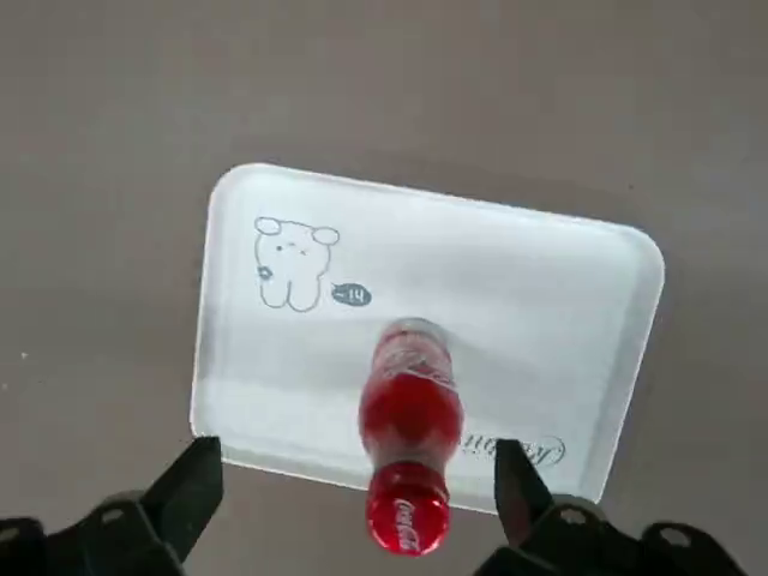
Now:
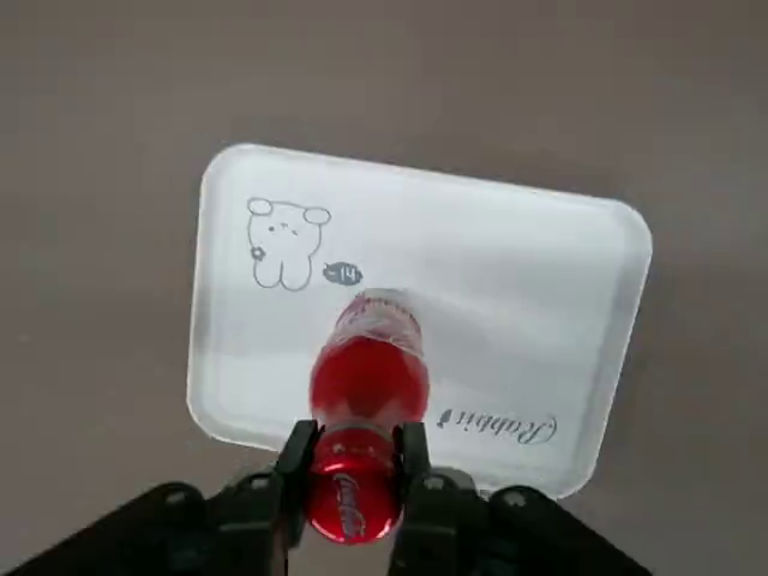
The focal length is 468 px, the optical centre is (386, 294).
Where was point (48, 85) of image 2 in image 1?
[51, 99]
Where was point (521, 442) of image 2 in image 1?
hidden
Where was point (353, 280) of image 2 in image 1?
[362, 301]
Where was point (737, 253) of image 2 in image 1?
[749, 280]
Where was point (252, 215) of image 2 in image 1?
[260, 234]
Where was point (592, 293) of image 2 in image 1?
[604, 318]
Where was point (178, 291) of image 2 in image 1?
[183, 310]
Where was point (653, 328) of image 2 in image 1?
[664, 353]
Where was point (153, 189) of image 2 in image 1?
[158, 206]
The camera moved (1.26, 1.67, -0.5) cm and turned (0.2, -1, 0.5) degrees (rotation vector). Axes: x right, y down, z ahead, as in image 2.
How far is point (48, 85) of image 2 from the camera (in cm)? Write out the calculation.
Same point in image 1: (51, 99)
Lens distortion: small
Without the rotation = (51, 99) rotated by (-0.2, 1, -0.5) degrees = (62, 106)
Disparity in y = 106 - 85 = 21 px
Pixels from centre = 106 - 294 = -188 px
Depth = (focal length × move down - pixels from centre × move ahead) / disparity = (468 × 1.67 - (-188) × (-0.5)) / 21 = (781.56 - 94) / 21 = 687.56 / 21 = 32.7 cm
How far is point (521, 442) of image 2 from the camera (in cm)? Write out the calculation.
Same point in image 1: hidden, so can't triangulate
Depth ≈ 34.5 cm
